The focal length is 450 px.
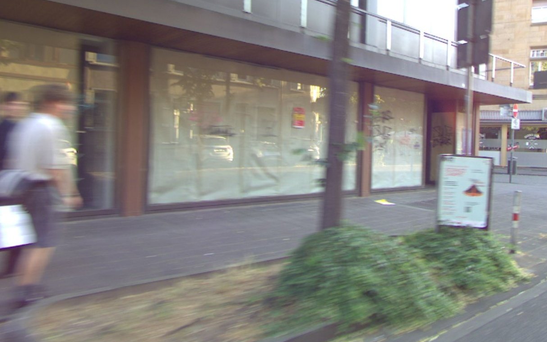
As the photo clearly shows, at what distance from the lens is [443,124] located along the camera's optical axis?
14.6 m

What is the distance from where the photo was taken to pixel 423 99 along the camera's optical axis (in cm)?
1283

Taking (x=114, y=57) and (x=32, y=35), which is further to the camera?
(x=114, y=57)

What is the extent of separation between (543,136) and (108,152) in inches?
1318

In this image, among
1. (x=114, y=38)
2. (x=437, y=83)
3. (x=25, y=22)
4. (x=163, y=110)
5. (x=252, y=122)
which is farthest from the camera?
(x=437, y=83)

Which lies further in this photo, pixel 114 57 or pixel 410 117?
pixel 410 117

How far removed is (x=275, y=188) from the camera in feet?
30.7

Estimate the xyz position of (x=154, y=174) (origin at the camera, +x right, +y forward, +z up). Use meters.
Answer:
(-2.02, 7.58, -0.05)

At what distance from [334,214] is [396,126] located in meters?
4.68

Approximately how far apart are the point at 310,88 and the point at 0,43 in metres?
5.98

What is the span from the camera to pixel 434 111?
14774 millimetres

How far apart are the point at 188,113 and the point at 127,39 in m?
1.59

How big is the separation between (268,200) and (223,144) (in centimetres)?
154

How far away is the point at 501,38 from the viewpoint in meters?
29.2

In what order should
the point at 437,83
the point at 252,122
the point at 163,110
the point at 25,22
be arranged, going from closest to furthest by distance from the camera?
the point at 25,22
the point at 163,110
the point at 252,122
the point at 437,83

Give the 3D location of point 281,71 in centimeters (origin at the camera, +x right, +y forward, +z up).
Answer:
(17, 927, 200)

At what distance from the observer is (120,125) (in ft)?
23.2

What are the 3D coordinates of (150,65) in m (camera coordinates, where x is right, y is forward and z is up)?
(-2.04, 7.33, 1.68)

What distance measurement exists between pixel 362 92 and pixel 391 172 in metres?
2.39

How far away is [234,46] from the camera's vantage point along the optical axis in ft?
26.0

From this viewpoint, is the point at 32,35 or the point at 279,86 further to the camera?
the point at 279,86

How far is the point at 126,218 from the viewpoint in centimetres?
702

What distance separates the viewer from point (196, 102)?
8.01 meters
